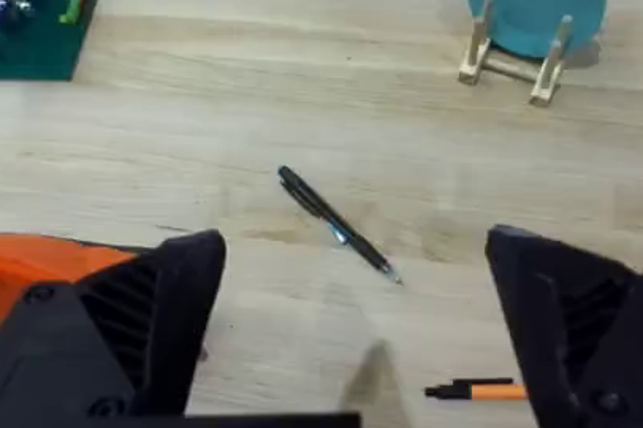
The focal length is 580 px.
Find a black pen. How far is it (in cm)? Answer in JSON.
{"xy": [301, 192], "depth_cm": 49.6}
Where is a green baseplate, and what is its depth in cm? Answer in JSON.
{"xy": [34, 49], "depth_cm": 59.6}
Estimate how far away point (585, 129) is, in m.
0.504
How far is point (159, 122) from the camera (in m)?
0.549
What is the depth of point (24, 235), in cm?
46.1
